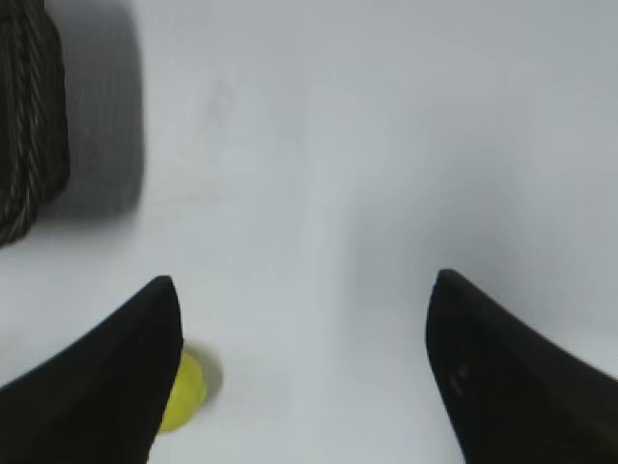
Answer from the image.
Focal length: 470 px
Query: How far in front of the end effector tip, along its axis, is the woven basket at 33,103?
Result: 20.4 cm from the fingertips.
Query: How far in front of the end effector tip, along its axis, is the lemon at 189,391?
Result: 16.1 cm from the fingertips.
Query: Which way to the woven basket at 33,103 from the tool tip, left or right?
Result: Easy: left.
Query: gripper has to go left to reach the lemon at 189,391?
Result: yep
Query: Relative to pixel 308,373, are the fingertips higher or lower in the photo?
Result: In the photo, the fingertips appear higher than pixel 308,373.
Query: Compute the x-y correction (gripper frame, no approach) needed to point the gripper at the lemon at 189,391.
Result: Go 8.1 cm to the left and 18.3 cm down.
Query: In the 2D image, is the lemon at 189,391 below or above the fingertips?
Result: The lemon at 189,391 appears below the fingertips in the 2D image.
